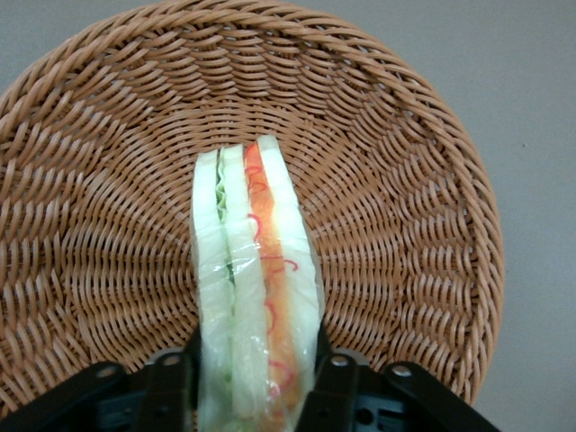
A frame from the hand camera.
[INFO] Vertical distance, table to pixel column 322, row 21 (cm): 5.9
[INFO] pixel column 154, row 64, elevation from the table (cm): 4.1
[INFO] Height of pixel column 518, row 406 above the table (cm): 0.0
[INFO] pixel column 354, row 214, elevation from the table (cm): 1.6
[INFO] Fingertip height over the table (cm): 7.5
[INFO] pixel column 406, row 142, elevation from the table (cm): 4.1
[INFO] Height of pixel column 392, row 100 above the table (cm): 5.3
